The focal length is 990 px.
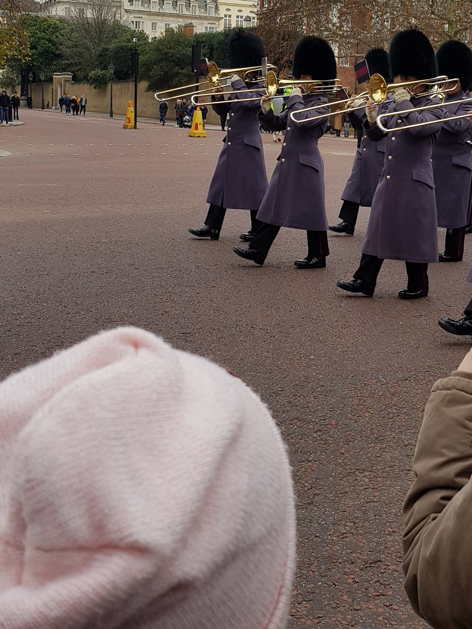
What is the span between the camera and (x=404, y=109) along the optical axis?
23.6ft

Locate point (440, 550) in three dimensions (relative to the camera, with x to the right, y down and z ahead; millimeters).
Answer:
(266, 306, 1302)

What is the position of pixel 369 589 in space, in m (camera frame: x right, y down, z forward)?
(0.40, 0.82, 2.99)

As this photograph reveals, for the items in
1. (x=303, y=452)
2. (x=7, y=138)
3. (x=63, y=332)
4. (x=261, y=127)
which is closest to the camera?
(x=303, y=452)

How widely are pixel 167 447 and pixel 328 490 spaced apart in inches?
113

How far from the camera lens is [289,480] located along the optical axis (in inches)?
42.2

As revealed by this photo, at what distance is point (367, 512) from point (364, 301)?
3786 mm

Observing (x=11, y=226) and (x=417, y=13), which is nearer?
(x=11, y=226)

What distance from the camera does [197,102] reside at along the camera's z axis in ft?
35.5

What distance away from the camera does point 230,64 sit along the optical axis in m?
10.6

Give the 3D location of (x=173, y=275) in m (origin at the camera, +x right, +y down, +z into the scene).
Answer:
(-0.50, -0.31, 7.90)

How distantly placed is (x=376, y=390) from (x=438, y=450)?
356 cm

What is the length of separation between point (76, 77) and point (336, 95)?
7279cm

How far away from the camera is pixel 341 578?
3049 mm

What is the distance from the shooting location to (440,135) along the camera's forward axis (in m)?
9.48

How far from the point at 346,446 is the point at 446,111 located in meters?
5.03

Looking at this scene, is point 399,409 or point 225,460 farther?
point 399,409

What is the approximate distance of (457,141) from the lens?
30.8ft

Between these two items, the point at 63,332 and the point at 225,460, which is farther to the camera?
the point at 63,332

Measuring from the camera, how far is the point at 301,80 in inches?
380

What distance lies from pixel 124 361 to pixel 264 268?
7.57 meters

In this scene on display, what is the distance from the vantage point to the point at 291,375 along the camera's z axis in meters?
5.16

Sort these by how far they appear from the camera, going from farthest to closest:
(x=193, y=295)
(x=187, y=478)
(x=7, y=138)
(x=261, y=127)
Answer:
(x=7, y=138) > (x=261, y=127) > (x=193, y=295) > (x=187, y=478)
